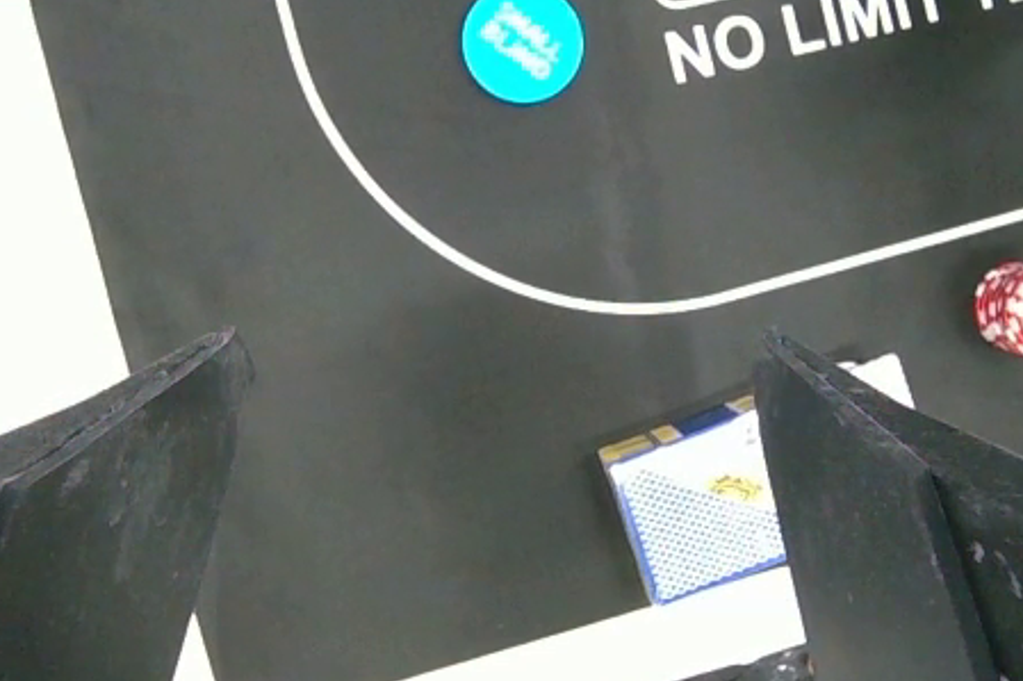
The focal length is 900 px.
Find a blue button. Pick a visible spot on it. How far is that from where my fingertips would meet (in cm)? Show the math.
Where the fingertips would meet: at (498, 358), depth ≈ 14.9 cm
Blue button: at (522, 42), depth ≈ 37.1 cm
Forward = object depth − fingertip depth = 37.1 − 14.9 = 22.2 cm
Right of the fingertips ≈ 0.1 cm
Down from the fingertips ≈ -10.3 cm
Straight-line distance = √(forward² + right² + down²) = √(22.2² + 0.1² + (-10.3)²) = 24.5 cm
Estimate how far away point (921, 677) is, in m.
0.08
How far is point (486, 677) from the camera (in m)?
0.38
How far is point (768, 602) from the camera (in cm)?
39.0
